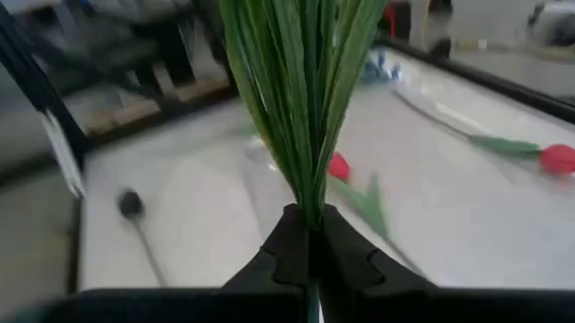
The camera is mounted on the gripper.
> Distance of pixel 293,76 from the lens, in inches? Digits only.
3.5
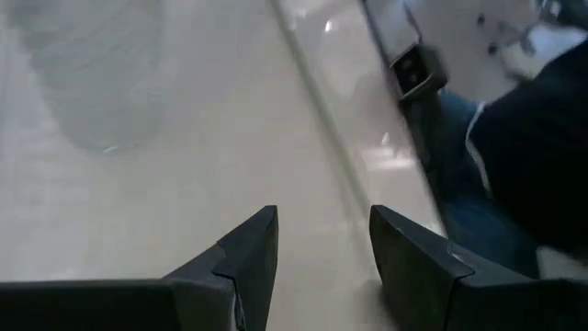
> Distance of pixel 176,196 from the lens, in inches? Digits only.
7.3
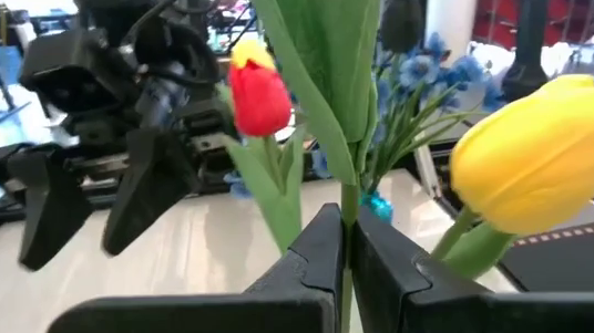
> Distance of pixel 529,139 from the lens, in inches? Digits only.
3.5
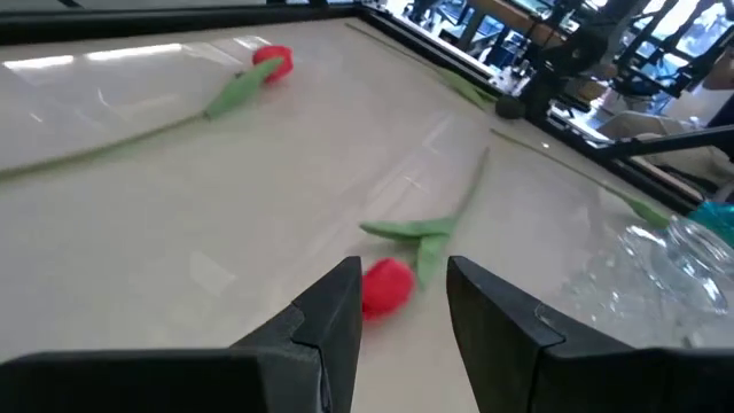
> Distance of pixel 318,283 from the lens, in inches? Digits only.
3.4
